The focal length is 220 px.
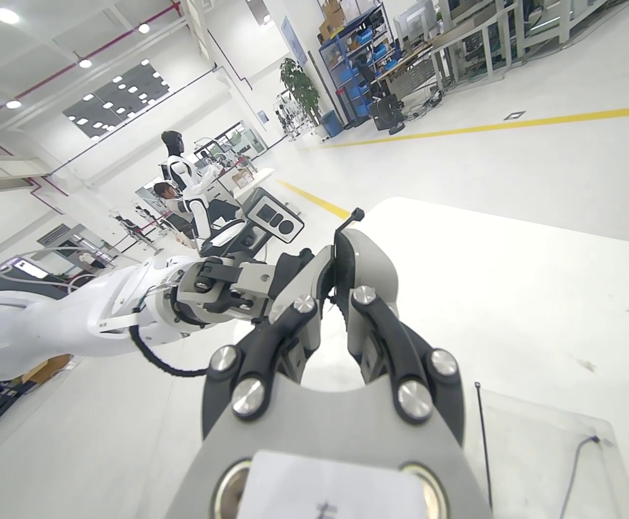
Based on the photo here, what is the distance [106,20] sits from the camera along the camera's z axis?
4080 millimetres

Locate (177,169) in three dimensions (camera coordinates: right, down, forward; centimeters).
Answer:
(-166.7, -78.7, 233.5)

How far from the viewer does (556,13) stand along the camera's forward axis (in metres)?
2.325

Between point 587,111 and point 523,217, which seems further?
point 587,111

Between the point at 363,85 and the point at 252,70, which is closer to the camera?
the point at 363,85

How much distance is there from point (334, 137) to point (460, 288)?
5.308 meters

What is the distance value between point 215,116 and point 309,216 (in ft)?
16.507

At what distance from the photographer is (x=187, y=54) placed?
521.0 centimetres

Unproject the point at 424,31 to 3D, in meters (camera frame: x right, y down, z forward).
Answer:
(1.308, -3.049, 3.152)

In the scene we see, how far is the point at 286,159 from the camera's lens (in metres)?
5.622

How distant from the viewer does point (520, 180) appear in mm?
1406

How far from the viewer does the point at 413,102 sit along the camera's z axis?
11.992ft

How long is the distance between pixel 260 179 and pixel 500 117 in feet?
8.346

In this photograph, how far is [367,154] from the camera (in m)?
3.268

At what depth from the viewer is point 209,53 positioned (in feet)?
17.085

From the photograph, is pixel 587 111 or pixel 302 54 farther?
pixel 302 54

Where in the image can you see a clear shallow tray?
(541, 442)

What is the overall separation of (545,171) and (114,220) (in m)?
7.312
